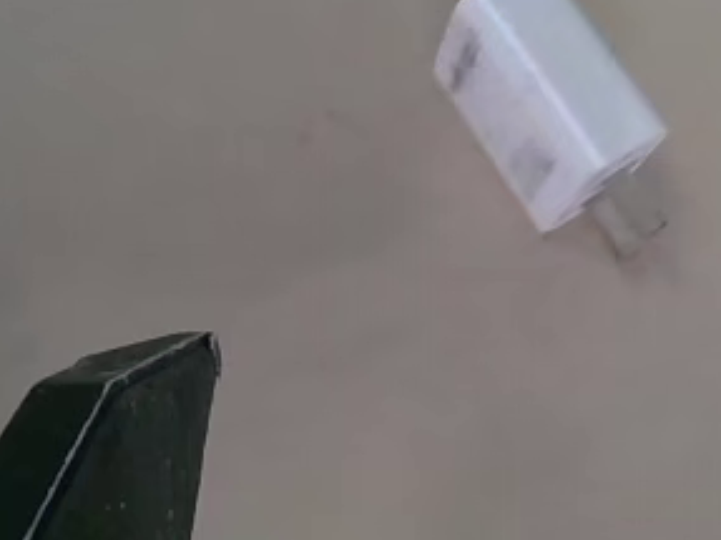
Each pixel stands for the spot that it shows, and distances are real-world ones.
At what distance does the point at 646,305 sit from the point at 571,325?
1.8cm

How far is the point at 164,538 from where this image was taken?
8.9 centimetres

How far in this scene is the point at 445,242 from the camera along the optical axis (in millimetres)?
215

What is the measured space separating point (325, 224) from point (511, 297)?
42 millimetres

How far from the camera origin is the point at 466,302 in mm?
210

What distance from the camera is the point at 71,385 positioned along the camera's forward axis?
0.078 metres

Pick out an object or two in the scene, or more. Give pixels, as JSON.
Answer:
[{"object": "desk", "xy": [28, 43]}]

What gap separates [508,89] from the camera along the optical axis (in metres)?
0.203

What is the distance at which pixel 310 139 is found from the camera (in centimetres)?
21.7

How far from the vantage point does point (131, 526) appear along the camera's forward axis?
0.260 feet

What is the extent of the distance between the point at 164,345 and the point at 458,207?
128mm

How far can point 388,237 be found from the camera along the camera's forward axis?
212mm

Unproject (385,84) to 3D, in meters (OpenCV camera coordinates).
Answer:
(0.006, -0.042, 0.224)

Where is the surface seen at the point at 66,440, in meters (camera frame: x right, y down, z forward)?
(-0.020, 0.012, 0.072)

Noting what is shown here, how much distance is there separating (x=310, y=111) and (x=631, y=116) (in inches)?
2.71
